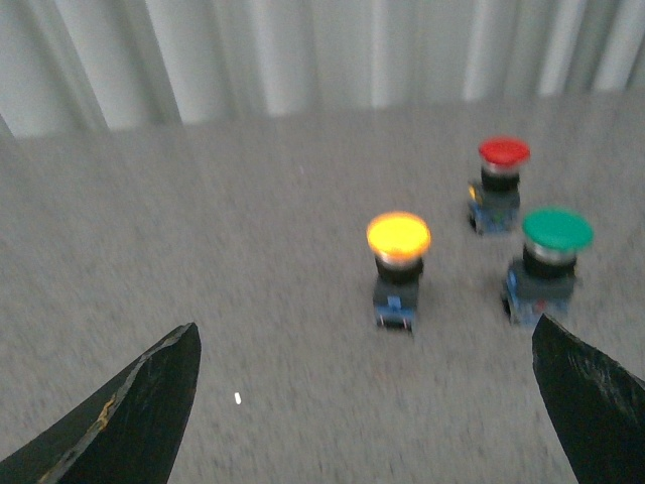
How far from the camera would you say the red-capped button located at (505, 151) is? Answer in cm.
around 31.1 centimeters
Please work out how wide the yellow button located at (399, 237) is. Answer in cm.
around 3.8 centimeters
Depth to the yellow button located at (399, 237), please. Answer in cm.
around 24.2 centimeters
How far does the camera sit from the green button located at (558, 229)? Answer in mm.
around 236 millimeters
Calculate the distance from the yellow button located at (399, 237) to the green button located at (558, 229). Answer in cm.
around 9.4 centimeters
